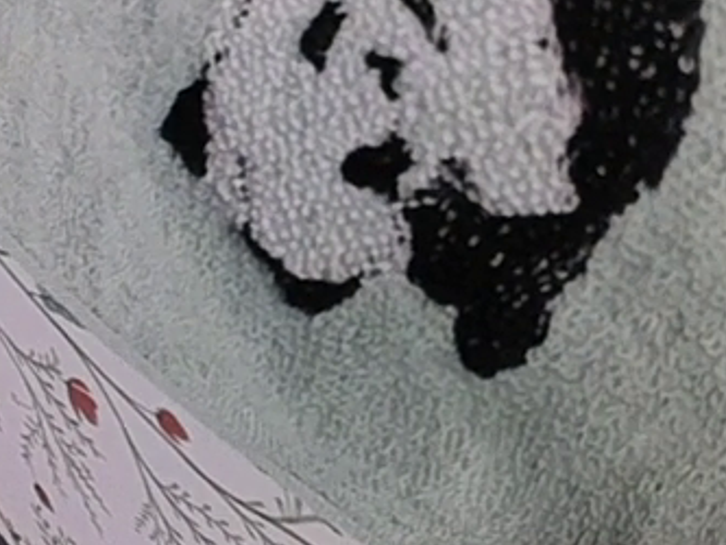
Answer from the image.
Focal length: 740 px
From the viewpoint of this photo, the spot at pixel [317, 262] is 3.8 in away.
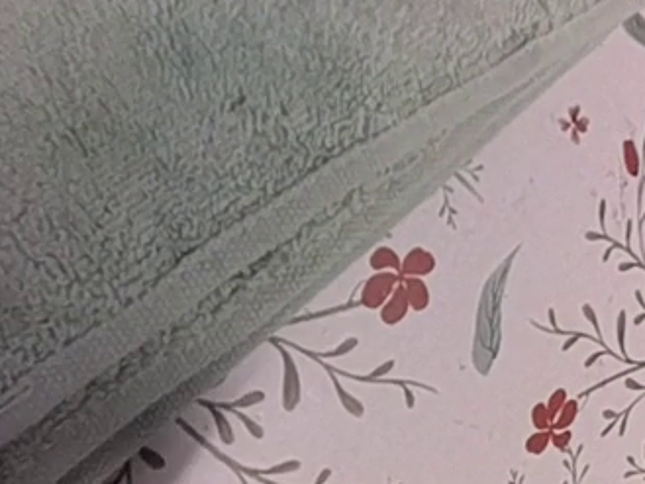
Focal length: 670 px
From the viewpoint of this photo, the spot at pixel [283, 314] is 5.0 in away.
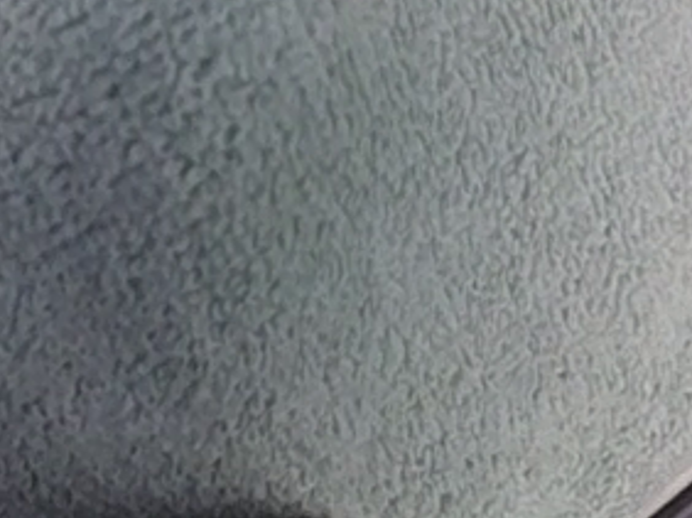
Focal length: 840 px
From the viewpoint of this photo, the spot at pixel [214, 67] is 3.0 in away.
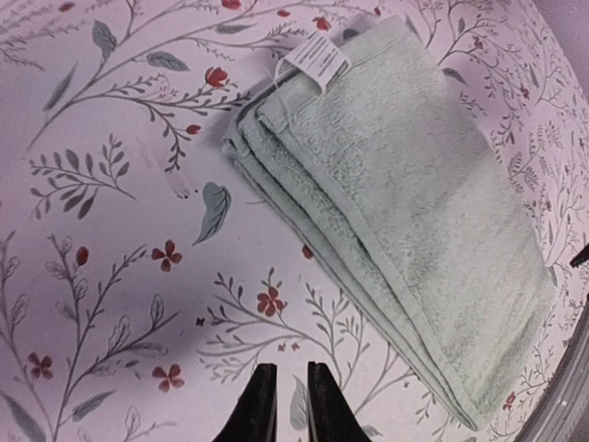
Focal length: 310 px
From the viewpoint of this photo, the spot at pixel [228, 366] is 5.0 in away.
